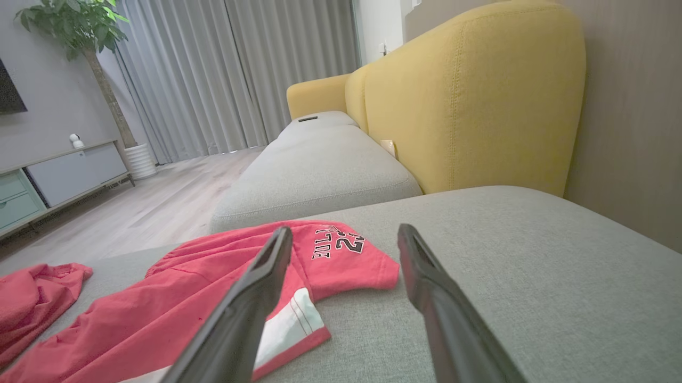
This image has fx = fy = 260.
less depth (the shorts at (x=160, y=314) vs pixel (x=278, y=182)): the shorts at (x=160, y=314)
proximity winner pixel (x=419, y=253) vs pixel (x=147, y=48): pixel (x=419, y=253)
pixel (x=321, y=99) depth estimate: 2699 millimetres
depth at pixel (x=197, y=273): 254 millimetres
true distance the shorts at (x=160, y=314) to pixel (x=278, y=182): 515 millimetres
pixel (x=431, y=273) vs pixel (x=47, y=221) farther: pixel (x=47, y=221)
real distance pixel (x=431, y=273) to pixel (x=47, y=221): 3214 millimetres
